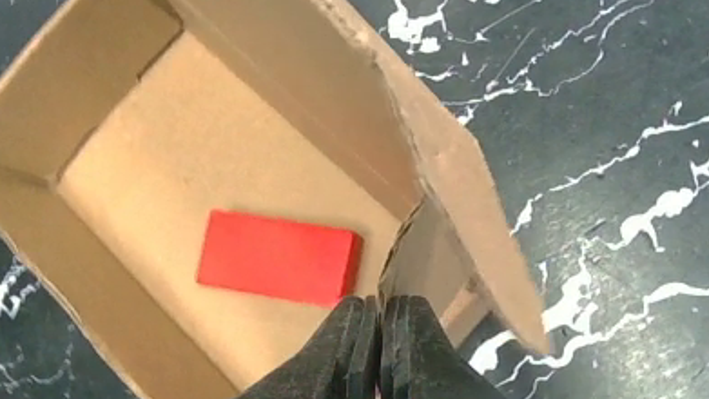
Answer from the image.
With the gripper fingers opening to 10 millimeters, is the small red block near 276,258 narrow enough to fit between them? True or false?
False.
Considering the location of the small red block near 276,258, what displacement along the camera's left/right, up/down and forward/back would the cardboard near 203,77 need to reach it?
36 millimeters right, 73 millimeters down and 30 millimeters back.
